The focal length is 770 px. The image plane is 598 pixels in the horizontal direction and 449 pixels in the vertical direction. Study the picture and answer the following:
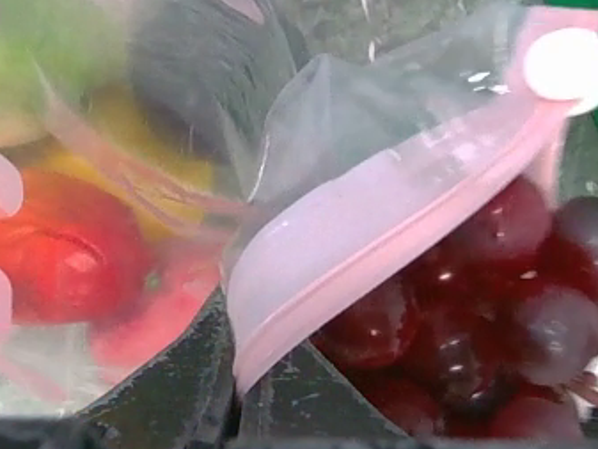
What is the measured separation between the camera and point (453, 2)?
39.7 centimetres

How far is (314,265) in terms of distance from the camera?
0.131 meters

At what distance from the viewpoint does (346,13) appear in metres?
0.382

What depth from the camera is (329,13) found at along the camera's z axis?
38.0 cm

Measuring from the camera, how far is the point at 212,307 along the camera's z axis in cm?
12.3

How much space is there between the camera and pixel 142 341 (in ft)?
0.769

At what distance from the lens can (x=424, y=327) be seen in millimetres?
164
